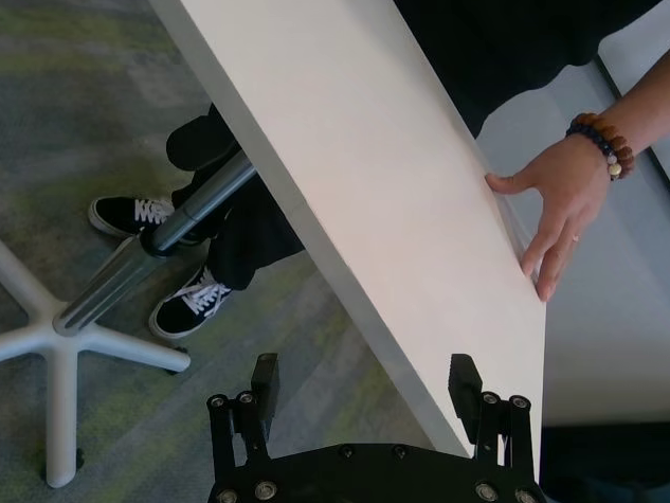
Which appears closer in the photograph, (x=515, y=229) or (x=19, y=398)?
(x=515, y=229)

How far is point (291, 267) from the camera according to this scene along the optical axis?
1.368 m

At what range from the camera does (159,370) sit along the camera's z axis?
35.49 inches

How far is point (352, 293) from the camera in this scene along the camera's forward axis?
19.7 centimetres

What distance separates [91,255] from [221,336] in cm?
35.3

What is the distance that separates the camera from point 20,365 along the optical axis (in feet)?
2.387

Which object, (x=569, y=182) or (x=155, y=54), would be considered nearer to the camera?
(x=569, y=182)

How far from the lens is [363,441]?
1261mm

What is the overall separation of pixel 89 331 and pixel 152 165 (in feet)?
1.784

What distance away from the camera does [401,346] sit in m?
0.197

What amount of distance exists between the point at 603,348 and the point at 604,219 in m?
0.448

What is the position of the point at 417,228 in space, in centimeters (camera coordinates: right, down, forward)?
(5.4, -1.5, 27.2)

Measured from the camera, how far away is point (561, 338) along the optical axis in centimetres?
141.7

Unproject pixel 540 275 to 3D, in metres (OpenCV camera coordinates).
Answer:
(0.227, 0.027, 0.458)

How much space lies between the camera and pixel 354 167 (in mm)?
238

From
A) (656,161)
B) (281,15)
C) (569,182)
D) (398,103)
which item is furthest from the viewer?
(656,161)

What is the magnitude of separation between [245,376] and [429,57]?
0.839 metres

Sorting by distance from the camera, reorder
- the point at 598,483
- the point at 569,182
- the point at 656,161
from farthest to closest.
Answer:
the point at 598,483 → the point at 656,161 → the point at 569,182

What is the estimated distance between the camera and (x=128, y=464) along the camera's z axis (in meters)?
0.782

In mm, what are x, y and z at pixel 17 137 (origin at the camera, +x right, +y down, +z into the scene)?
(-685, -247, 893)

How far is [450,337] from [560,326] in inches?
54.01

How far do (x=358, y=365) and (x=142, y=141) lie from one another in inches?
37.22

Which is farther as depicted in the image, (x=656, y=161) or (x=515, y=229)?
(x=656, y=161)
